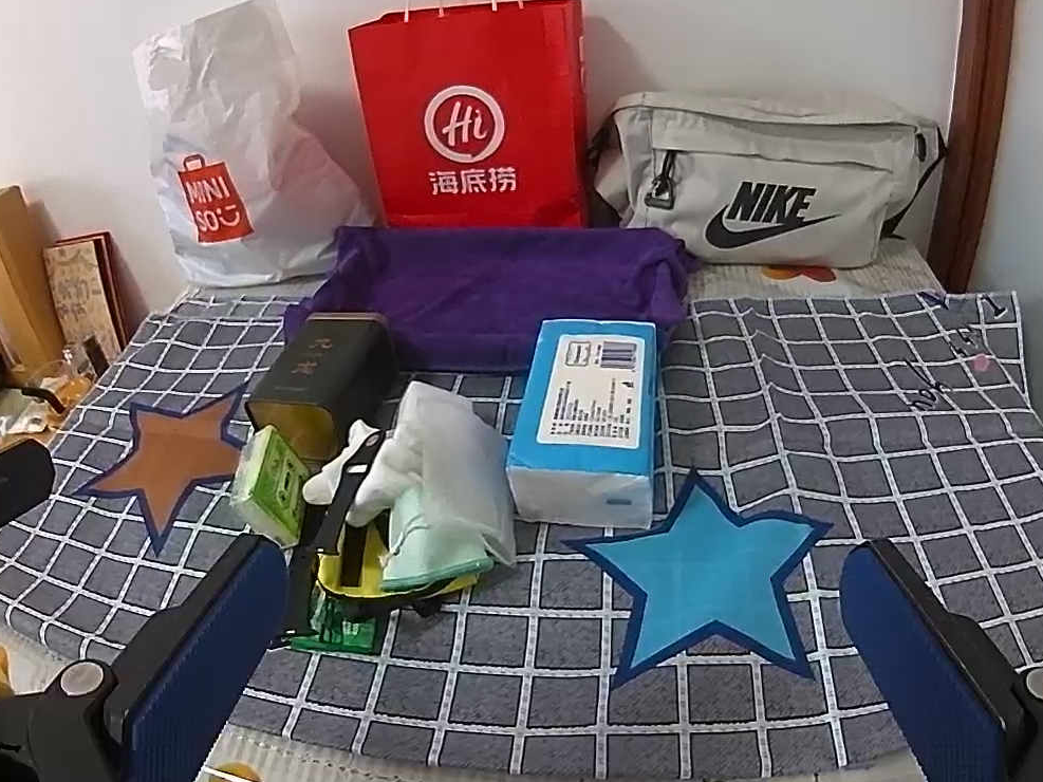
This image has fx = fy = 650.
On a crowded shelf, which would be harder to squeeze into a gap, the white Nike waist bag seen at <748, 180> or the tissue pack seen at <583, 447>?
the white Nike waist bag
Which one would leave less free room on a small plate if set down on it, the white Nike waist bag seen at <748, 180> or the tissue pack seen at <583, 447>?
the white Nike waist bag
Using screen coordinates where y increases downward, is the dy needed to move a cursor from the tissue pack seen at <583, 447> to the blue star seen at <712, 571> negative or positive?
positive
